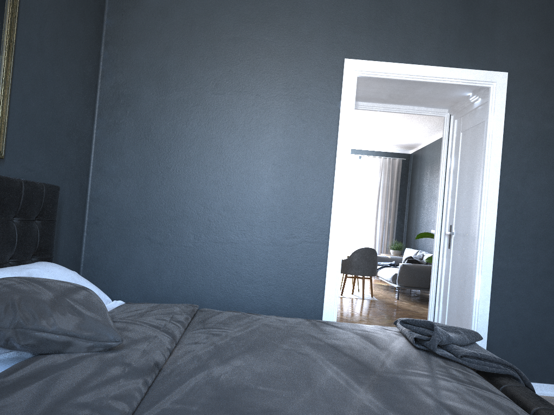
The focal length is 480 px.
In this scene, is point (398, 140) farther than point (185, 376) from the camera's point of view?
Yes

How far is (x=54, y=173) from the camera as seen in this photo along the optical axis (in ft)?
9.62

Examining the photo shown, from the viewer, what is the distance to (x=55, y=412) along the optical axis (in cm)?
102

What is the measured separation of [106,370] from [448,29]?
10.8ft

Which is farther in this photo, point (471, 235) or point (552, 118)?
point (471, 235)

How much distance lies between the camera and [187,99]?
137 inches

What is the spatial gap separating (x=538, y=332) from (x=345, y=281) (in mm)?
4282

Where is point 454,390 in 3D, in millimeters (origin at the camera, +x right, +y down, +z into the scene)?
(510, 505, 1381)

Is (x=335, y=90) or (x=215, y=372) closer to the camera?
(x=215, y=372)

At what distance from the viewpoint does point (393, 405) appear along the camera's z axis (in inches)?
48.7

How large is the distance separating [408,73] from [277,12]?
3.43 ft

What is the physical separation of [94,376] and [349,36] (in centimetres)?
300

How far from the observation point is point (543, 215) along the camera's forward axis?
11.3 ft

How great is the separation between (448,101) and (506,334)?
1.97 meters

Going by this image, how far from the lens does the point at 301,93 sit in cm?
347

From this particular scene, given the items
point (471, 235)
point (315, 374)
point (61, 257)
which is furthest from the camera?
point (471, 235)

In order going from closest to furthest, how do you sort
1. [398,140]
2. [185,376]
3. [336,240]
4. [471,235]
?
1. [185,376]
2. [336,240]
3. [471,235]
4. [398,140]

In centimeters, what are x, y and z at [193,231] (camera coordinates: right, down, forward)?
(-60, 12, 345)

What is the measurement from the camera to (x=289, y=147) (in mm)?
3463

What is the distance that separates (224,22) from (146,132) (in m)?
0.97

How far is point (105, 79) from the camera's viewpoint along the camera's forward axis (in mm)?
3478

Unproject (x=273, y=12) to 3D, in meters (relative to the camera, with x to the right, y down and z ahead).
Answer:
(-0.03, -1.48, 3.48)

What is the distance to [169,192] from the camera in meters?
3.46
